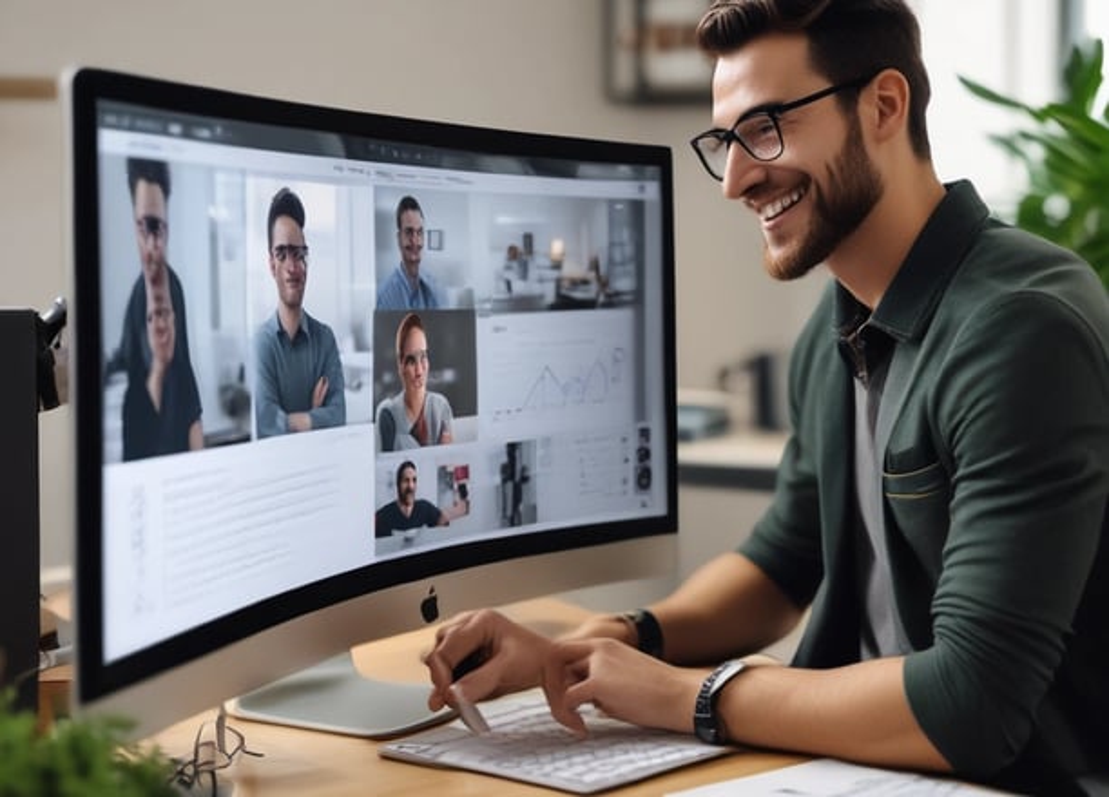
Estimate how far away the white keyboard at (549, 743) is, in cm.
125.2
